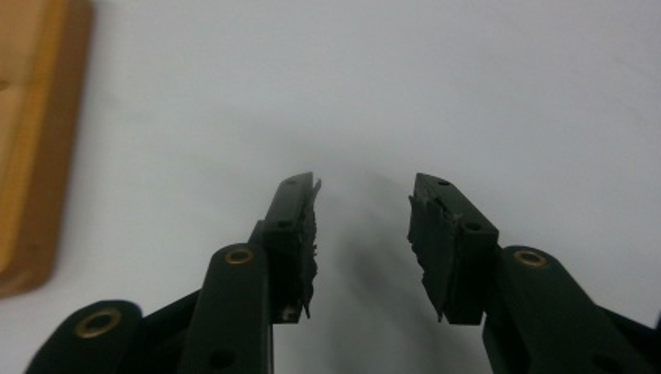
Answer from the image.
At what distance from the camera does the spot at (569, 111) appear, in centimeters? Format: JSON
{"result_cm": 15.9}

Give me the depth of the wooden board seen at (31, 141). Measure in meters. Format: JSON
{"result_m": 0.129}

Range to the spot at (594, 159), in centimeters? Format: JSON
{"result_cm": 14.7}

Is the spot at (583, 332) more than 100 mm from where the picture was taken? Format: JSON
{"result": false}

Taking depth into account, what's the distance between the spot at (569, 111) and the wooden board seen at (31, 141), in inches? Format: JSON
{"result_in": 9.1}

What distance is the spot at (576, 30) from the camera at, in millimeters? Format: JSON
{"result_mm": 185}

